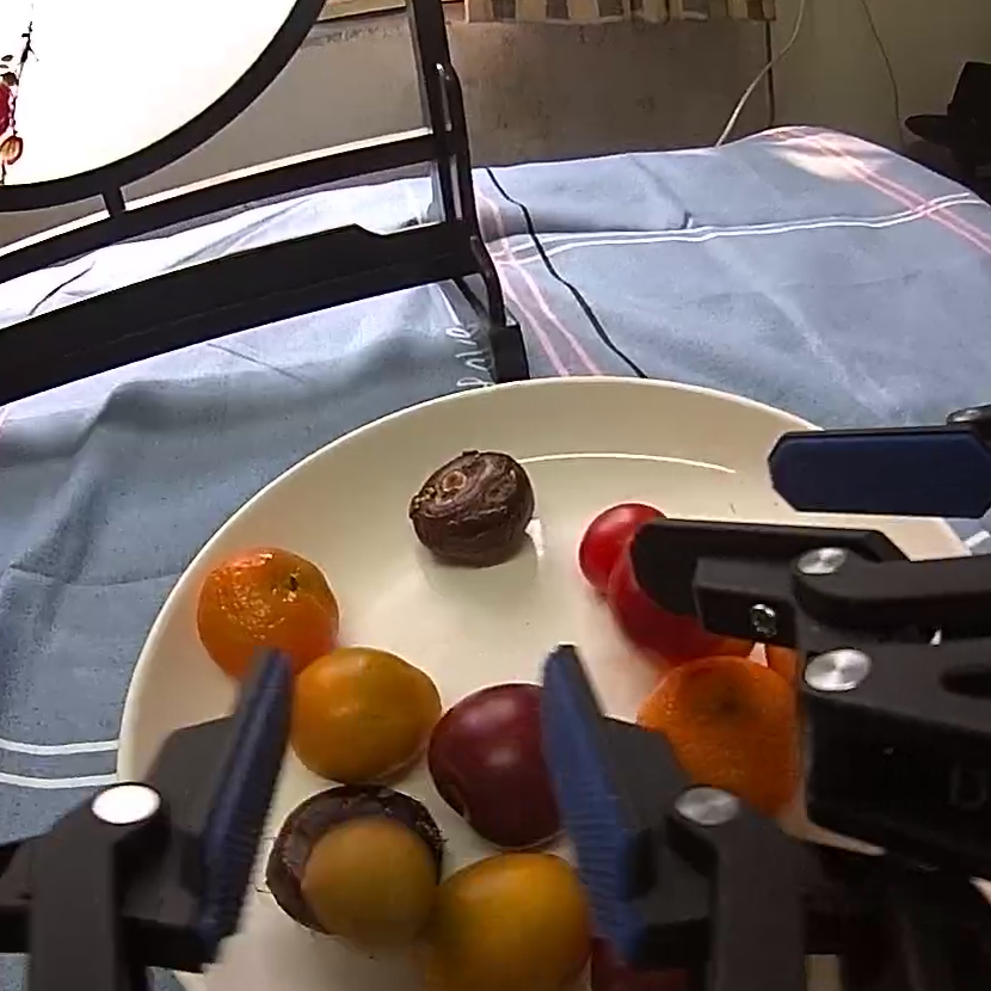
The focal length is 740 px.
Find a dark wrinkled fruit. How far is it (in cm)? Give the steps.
Location: (474, 505)
Edges: (438, 556), (514, 459)
Span in pixels = sqrt((514 - 438)^2 + (556 - 459)^2) = 123 px
True span: about 4.1 cm
Depth = focal length * true span / span in pixels = 740 * 4.1 / 123 = 24.7 cm
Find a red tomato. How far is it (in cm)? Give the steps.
Location: (607, 537)
Edges: (584, 574), (639, 503)
Span in pixels = sqrt((639 - 584)^2 + (574 - 503)^2) = 90 px
True span: about 2.8 cm
Depth = focal length * true span / span in pixels = 740 * 2.8 / 90 = 23.0 cm
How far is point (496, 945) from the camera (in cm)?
12.5
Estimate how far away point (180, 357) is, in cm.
40.7
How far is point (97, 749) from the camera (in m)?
0.22
